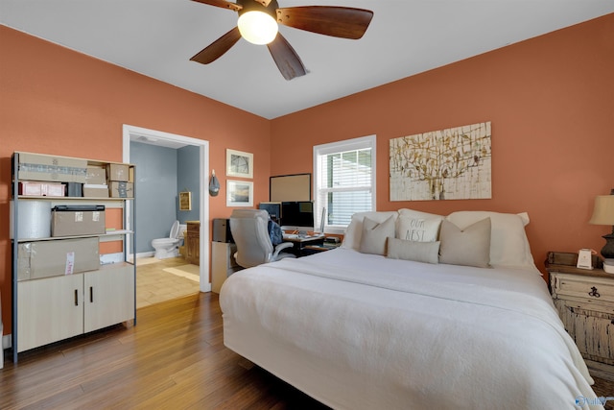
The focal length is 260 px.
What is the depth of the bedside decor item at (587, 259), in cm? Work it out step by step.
Edge pixels: (587, 248), (584, 269)
Real size ≈ 16.4 cm
Apparent size = √((587 − 584)² + (269 − 248)²) = 21 px
Depth = focal length × real size / apparent size = 260 × 16.4 / 21 = 203.0 cm
